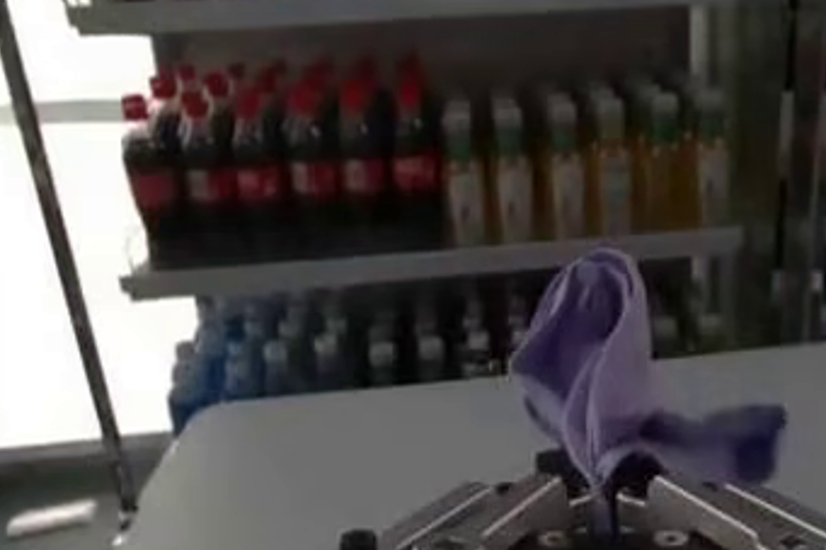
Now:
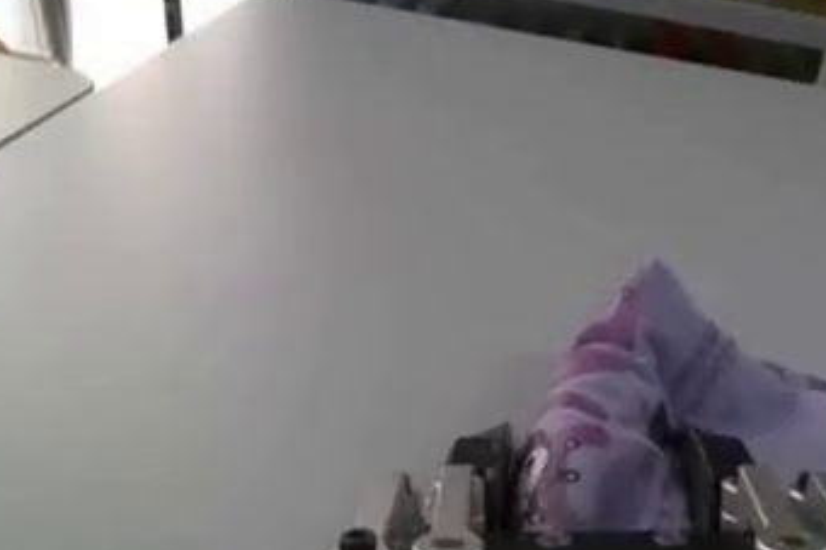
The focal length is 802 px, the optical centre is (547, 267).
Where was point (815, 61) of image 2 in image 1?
[686, 265]
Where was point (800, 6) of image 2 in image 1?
[658, 227]
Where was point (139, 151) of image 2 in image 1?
out of view
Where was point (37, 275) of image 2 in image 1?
out of view
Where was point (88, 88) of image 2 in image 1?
out of view
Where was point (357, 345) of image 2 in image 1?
out of view
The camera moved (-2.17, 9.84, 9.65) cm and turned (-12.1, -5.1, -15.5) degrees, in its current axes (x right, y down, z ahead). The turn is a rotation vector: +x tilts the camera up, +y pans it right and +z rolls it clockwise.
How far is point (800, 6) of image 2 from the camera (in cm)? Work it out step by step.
Same point in image 1: (658, 227)
Lens distortion: small
Without the rotation = (658, 227) rotated by (12.1, 5.1, 15.5) degrees = (766, 96)
Disparity in y = 96 - 6 = 90 px
Pixels from centre = 96 - 267 = -171 px
Depth = (focal length * move down - pixels from centre * move ahead) / disparity = (802 * 9.84 - (-171) * 9.65) / 90 = (7891.68 - (-1650.15)) / 90 = 9541.83 / 90 = 106.0 cm
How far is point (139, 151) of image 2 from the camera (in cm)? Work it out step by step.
Same point in image 1: out of view, so can't triangulate
Estimated depth: about 35.2 cm
